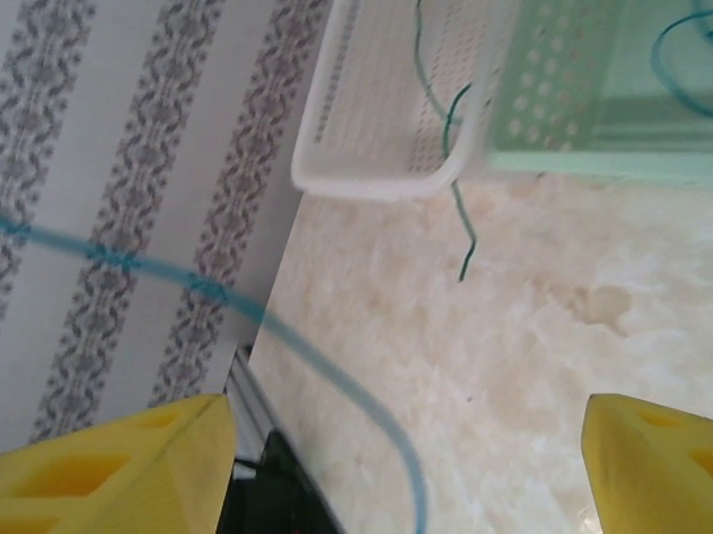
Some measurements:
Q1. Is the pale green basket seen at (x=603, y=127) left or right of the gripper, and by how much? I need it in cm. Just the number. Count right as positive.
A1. +13

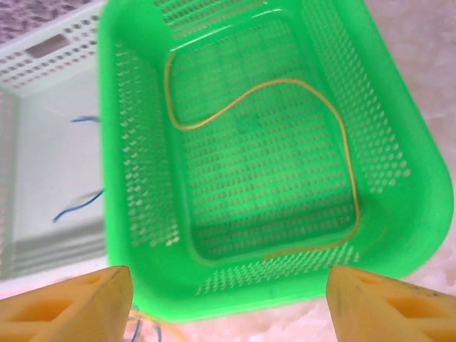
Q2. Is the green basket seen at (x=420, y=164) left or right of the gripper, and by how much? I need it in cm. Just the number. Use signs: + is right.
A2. +13

